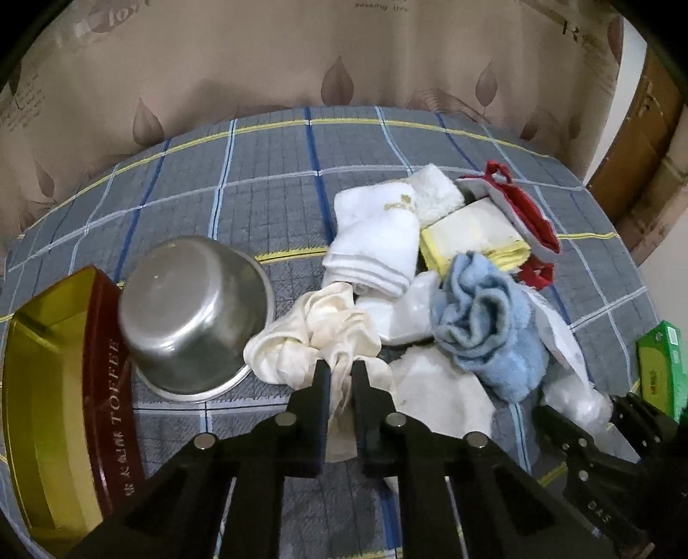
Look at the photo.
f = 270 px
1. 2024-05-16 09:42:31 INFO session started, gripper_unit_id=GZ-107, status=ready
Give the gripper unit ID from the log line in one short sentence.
The gripper unit ID is GZ-107.
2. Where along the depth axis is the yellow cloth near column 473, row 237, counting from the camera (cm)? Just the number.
16.9
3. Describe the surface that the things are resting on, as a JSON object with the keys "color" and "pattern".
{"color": "grey", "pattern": "plaid"}
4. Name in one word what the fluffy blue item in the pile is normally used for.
Drying
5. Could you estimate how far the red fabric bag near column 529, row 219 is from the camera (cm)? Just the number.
14.2
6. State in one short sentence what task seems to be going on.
The gripper seems to be picking up a cream cloth from a pile of towels and cloths.
